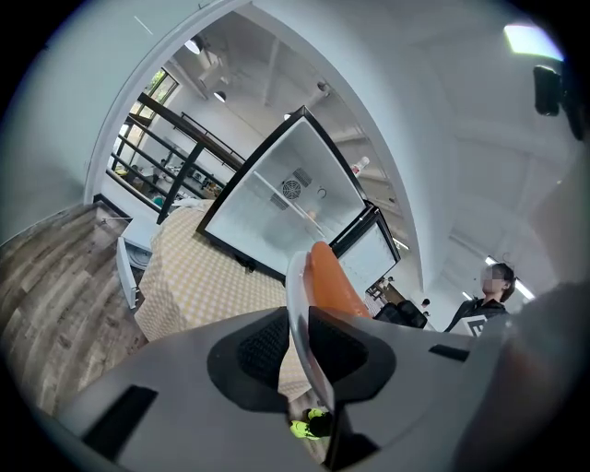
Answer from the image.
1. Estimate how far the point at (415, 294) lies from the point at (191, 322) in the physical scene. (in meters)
The point at (415, 294) lies at a distance from the point at (191, 322) of about 5.820 m.
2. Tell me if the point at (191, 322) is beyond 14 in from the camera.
no
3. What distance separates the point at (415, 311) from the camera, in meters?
The point at (415, 311) is at a depth of 1.031 m.
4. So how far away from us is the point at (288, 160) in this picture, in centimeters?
The point at (288, 160) sits 52.7 cm from the camera.
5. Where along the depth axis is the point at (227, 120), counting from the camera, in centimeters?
From the lens, the point at (227, 120) is about 336.0 cm away.
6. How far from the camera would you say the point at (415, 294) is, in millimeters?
The distance from the camera to the point at (415, 294) is 3688 mm.
